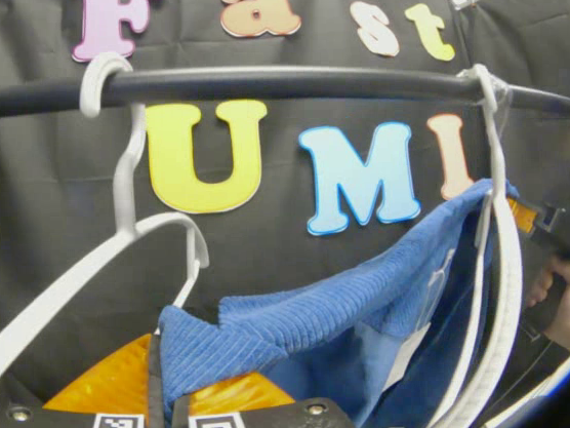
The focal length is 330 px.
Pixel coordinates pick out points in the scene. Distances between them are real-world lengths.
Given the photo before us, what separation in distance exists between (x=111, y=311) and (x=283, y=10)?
108.5 cm

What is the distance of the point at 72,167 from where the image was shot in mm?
647

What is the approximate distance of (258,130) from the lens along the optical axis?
81.6 cm

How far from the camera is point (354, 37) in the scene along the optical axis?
0.915 m

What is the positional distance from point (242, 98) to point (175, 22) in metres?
0.835

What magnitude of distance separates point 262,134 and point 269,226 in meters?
0.263

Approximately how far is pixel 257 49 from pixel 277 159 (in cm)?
35.7

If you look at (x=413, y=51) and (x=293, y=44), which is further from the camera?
(x=413, y=51)

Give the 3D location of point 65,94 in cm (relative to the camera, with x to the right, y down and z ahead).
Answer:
(-9.5, -6.0, 11.1)

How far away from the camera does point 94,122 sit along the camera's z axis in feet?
2.178

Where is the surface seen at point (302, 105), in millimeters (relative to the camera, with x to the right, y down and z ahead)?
(63, -328, 856)

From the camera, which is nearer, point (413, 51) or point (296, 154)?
point (296, 154)

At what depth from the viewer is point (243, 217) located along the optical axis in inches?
31.92

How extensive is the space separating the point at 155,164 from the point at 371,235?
2.092ft

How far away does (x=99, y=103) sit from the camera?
0.107 meters

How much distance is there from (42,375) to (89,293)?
0.385m

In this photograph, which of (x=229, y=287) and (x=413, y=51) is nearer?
(x=229, y=287)

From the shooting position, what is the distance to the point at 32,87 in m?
0.106

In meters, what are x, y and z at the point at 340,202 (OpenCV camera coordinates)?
(0.156, -0.030, 0.899)

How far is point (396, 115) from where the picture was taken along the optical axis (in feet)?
3.168

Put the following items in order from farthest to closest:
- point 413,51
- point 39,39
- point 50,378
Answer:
point 413,51
point 50,378
point 39,39

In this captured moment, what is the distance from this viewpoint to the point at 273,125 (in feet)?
2.718

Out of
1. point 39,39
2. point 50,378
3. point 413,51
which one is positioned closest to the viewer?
point 39,39
